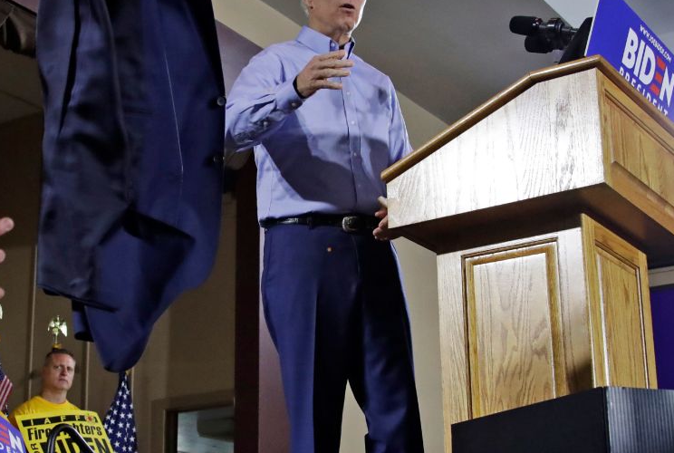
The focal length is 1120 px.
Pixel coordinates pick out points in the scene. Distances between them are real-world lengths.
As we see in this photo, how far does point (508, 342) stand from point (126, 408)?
3.51m

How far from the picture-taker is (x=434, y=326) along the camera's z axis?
5808 mm

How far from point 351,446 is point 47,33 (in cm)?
352

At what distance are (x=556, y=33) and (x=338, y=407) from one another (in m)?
0.89

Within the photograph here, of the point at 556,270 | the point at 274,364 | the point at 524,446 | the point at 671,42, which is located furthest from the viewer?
the point at 671,42

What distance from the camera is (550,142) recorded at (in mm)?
1931

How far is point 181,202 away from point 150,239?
0.07m

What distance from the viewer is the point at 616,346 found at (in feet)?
6.28

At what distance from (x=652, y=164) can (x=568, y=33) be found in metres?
0.42

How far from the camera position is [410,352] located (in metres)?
2.29

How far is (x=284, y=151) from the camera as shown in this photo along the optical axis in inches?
93.3

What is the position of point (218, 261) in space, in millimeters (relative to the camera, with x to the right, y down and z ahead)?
(-679, 200, 6417)

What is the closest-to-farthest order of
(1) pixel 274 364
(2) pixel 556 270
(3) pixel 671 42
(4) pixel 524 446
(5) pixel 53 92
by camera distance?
1. (4) pixel 524 446
2. (5) pixel 53 92
3. (2) pixel 556 270
4. (1) pixel 274 364
5. (3) pixel 671 42

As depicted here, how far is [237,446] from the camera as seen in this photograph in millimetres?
4231

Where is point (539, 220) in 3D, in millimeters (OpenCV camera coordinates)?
(352, -10, 1985)

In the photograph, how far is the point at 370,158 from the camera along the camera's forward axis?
96.1 inches

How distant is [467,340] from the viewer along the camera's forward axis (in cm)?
200

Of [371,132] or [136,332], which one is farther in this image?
[371,132]

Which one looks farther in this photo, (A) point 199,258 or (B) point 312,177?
(B) point 312,177

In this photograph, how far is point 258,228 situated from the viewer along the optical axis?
4509 mm

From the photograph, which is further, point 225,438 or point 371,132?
point 225,438

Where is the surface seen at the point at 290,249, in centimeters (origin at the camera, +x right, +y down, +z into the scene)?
(-9, 5, 227)

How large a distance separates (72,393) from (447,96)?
8.95 feet
